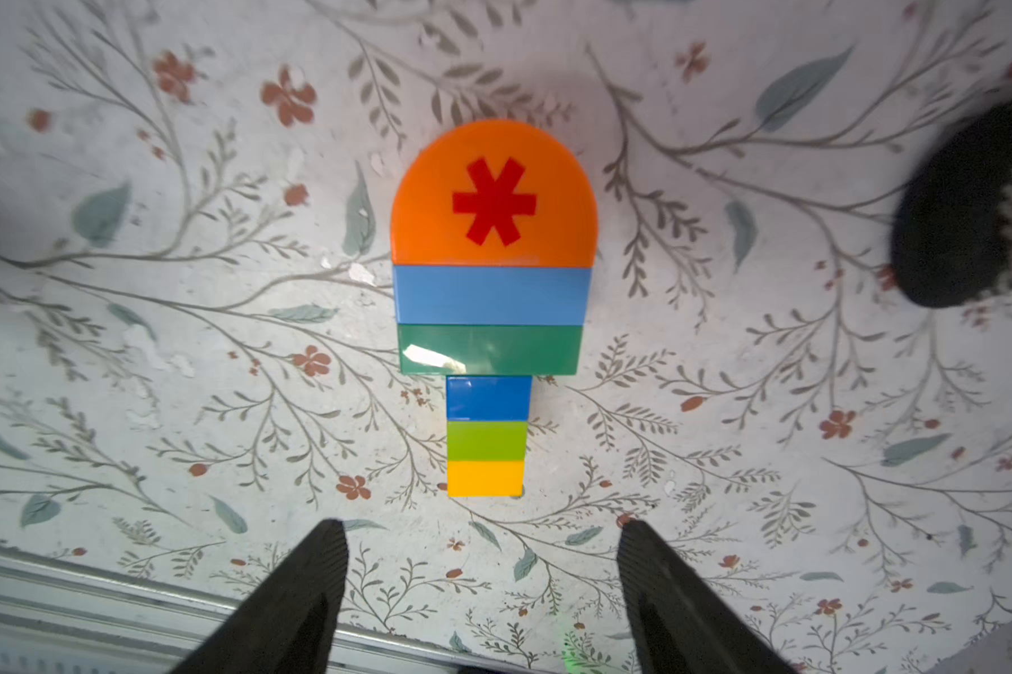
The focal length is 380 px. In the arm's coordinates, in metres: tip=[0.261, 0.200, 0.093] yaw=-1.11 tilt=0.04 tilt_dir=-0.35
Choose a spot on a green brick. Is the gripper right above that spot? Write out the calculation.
Green brick: at (495, 351)
Where the gripper would land: (479, 408)
Offset right in the image ≈ 0.005 m
Offset up in the image ≈ 0.028 m
Image right, in the arm's axes = (cos(yaw), sin(yaw)) = (cos(-1.11), sin(-1.11)) = (0.445, -0.896)
Image up, in the arm's axes = (-sin(yaw), cos(yaw)) = (0.896, 0.445)
Move = offset right × image right + offset up × image up = 0.005 × (0.445, -0.896) + 0.028 × (0.896, 0.445) = (0.027, 0.008) m
Goal = tip + move = (0.261, 0.200) + (0.027, 0.008) = (0.288, 0.208) m
Length of the move = √(0.027² + 0.008²) = 0.028 m
Lined up (within 0.02 m)? 0.028 ≥ 0.02, so no
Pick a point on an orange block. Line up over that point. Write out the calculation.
Orange block: at (551, 238)
Where the gripper would land: (479, 408)
Offset right in the image ≈ 0.022 m
Offset up in the image ≈ 0.062 m
Image right, in the arm's axes = (cos(yaw), sin(yaw)) = (cos(-1.11), sin(-1.11)) = (0.445, -0.896)
Image up, in the arm's axes = (-sin(yaw), cos(yaw)) = (0.896, 0.445)
Move = offset right × image right + offset up × image up = 0.022 × (0.445, -0.896) + 0.062 × (0.896, 0.445) = (0.065, 0.008) m
Goal = tip + move = (0.261, 0.200) + (0.065, 0.008) = (0.326, 0.208) m
Length of the move = √(0.065² + 0.008²) = 0.065 m
Already lined up (within 0.02 m)? 0.065 ≥ 0.02, so no
